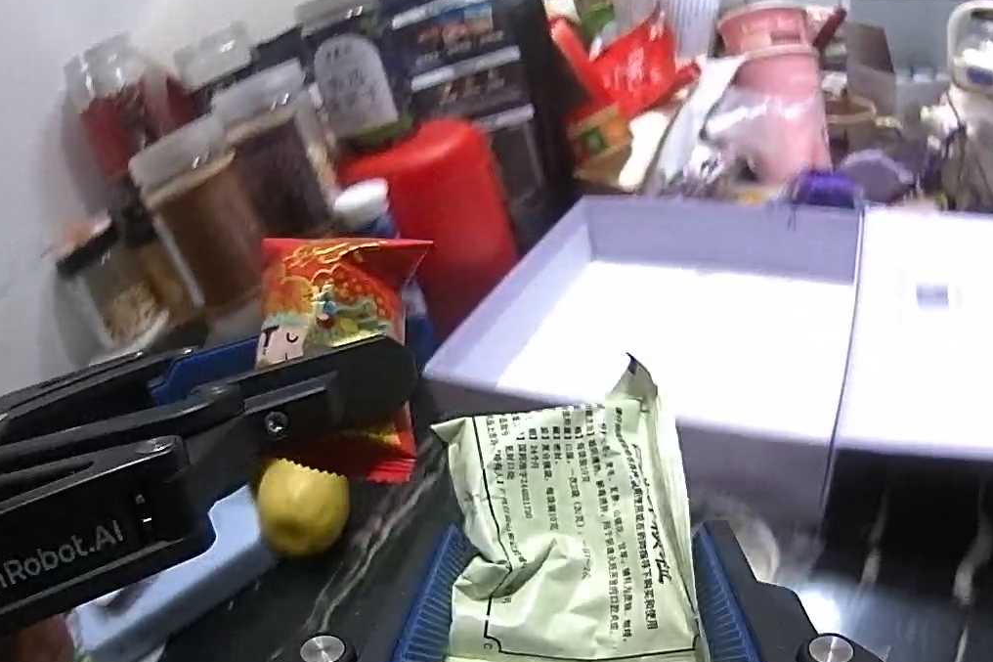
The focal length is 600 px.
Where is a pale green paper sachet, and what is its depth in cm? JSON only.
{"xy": [581, 549], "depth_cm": 11.9}
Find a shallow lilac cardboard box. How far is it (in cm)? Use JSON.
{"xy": [493, 333], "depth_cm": 38.8}
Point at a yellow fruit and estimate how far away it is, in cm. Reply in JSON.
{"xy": [302, 505], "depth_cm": 29.0}
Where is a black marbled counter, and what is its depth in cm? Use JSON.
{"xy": [962, 588], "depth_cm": 22.3}
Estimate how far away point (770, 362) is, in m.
0.360
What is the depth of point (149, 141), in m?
0.329
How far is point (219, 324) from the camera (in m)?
0.302
